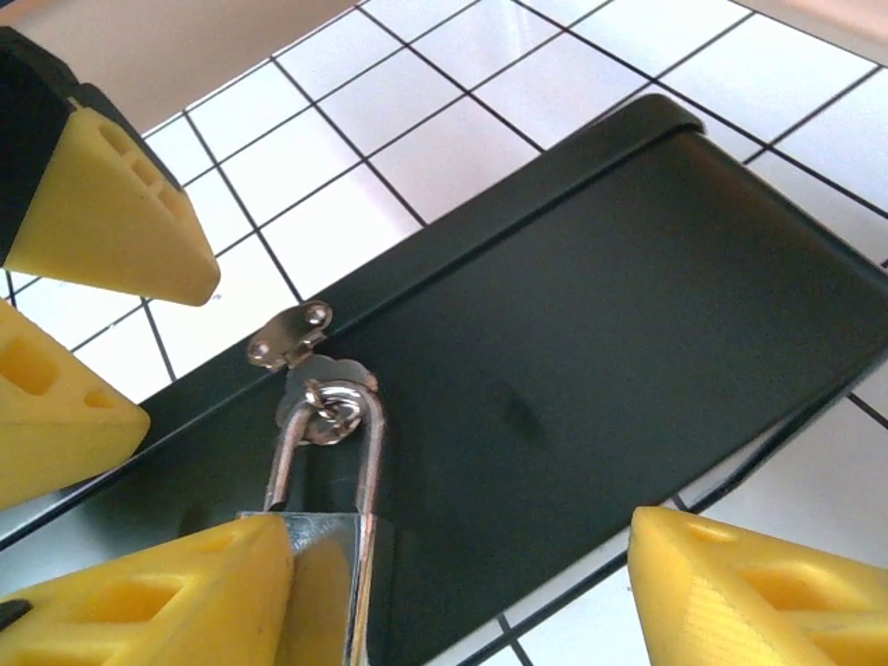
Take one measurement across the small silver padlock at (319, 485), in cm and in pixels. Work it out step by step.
Real size ~ 2.2 cm
Endpoints: (266, 490), (378, 480)
Apparent size = sqrt((378 - 266)**2 + (490 - 480)**2) = 112 px
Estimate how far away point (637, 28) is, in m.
0.429
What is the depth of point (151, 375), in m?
0.375
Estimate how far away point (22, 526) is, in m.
0.126
